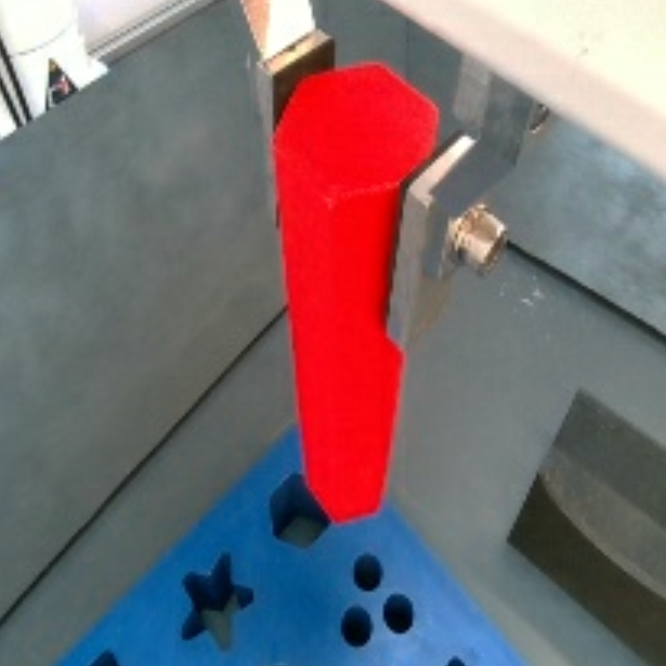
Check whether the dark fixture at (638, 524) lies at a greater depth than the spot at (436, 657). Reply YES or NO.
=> YES
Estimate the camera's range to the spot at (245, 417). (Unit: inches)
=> approximately 17.2 inches
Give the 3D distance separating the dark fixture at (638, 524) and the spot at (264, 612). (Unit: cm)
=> approximately 28.2 centimeters
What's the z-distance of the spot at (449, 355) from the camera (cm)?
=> approximately 47.1 centimeters
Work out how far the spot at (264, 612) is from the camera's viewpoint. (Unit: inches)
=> approximately 12.0 inches
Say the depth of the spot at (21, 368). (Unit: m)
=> approximately 0.358 meters
